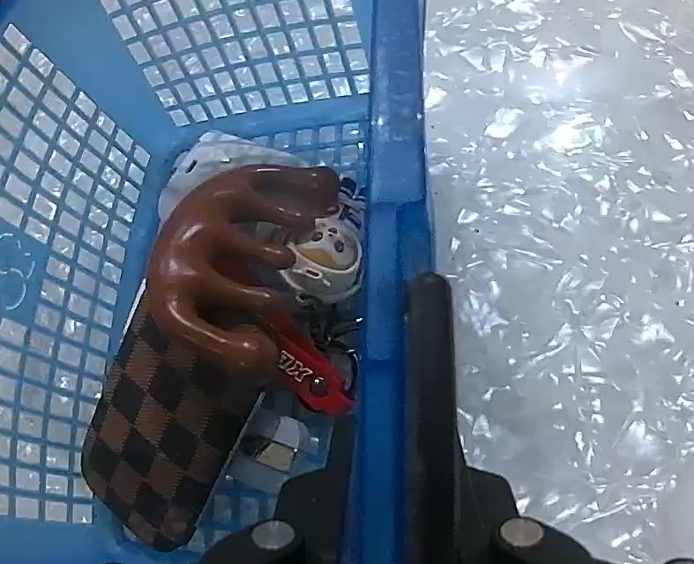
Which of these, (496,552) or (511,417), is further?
(511,417)

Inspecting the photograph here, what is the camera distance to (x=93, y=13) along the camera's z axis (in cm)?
20.4

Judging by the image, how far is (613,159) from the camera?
222 mm

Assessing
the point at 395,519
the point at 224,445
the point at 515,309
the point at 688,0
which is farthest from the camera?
the point at 688,0

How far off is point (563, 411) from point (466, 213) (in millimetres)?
94

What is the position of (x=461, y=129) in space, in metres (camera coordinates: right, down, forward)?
(0.054, -0.073, 0.249)

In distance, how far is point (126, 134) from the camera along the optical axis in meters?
0.25

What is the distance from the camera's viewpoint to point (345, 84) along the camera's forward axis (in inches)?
9.71

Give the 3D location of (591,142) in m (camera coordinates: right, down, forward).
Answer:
(0.112, -0.066, 0.228)

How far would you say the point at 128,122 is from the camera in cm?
24.9

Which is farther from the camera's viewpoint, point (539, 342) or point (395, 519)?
point (539, 342)

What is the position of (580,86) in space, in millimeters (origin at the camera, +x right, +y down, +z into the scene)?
(116, -100, 243)

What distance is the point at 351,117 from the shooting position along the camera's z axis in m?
0.26

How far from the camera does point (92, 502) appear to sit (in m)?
0.20

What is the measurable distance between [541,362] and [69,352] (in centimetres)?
19.1

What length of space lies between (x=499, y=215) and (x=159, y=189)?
0.17 meters

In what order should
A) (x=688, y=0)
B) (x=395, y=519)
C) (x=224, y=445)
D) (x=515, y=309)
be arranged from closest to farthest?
(x=395, y=519) < (x=224, y=445) < (x=515, y=309) < (x=688, y=0)

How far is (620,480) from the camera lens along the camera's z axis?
0.17m

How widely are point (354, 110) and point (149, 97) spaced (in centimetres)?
10.4

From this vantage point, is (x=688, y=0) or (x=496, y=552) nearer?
(x=496, y=552)

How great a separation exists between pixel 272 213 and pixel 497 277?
94 millimetres

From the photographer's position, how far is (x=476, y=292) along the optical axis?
21.3 cm

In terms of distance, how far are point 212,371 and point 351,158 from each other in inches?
4.99
